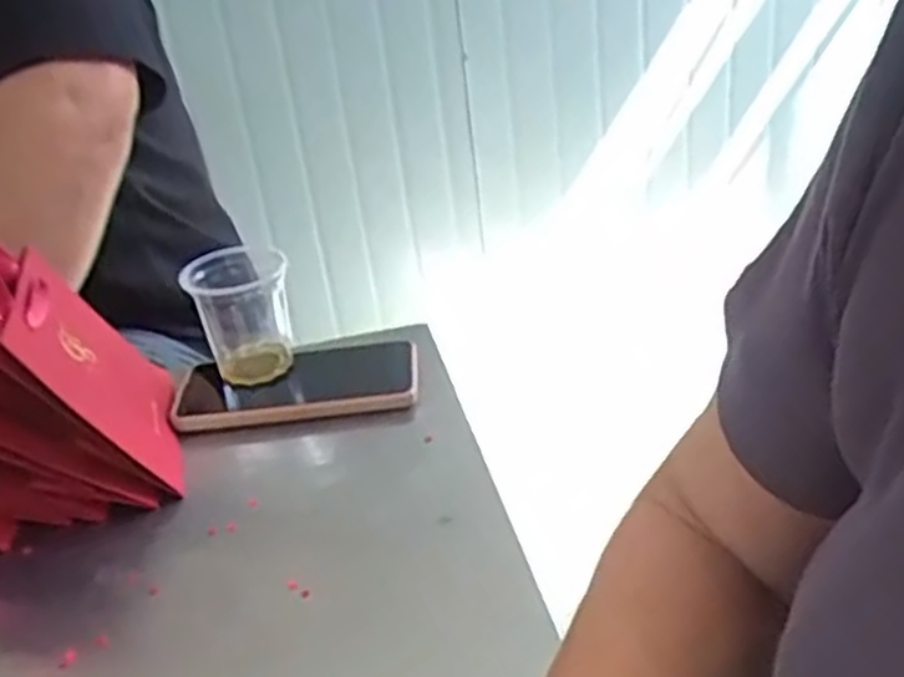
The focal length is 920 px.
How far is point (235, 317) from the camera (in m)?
0.620
